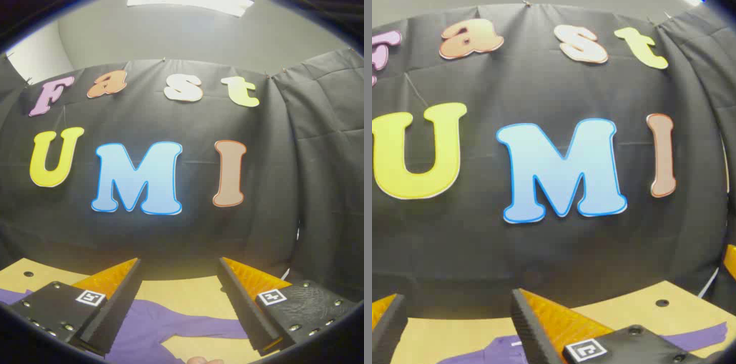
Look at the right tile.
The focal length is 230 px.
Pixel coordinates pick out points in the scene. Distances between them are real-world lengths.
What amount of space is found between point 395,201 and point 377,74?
67.4 cm

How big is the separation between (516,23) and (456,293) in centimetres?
128.7

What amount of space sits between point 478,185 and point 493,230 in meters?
0.164

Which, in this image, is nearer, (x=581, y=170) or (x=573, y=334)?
(x=573, y=334)

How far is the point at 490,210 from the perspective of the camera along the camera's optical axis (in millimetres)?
664

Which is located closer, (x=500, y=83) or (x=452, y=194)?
(x=452, y=194)

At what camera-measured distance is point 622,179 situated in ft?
2.542

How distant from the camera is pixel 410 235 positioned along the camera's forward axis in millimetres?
592

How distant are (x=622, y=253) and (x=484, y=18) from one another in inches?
50.98

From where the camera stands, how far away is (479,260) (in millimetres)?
636

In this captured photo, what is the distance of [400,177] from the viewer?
0.618 meters

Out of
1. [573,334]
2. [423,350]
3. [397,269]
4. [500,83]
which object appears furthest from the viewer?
[500,83]

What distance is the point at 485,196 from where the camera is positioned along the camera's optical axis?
2.185 feet

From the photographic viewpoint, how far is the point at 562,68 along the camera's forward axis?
802 mm

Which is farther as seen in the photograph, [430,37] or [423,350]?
[430,37]

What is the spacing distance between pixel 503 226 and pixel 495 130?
0.349 metres

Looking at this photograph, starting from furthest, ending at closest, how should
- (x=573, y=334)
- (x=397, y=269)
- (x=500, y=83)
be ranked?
1. (x=500, y=83)
2. (x=397, y=269)
3. (x=573, y=334)

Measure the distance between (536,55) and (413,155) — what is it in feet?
2.157

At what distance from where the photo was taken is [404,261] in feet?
1.880

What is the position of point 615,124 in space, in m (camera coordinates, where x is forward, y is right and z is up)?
(0.803, 0.244, 0.229)

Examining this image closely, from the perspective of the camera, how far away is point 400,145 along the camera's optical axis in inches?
25.11

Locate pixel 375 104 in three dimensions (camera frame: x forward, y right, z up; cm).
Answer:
(64.4, -66.6, 37.4)

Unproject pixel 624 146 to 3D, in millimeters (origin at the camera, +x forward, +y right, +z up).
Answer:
(795, 268, 141)
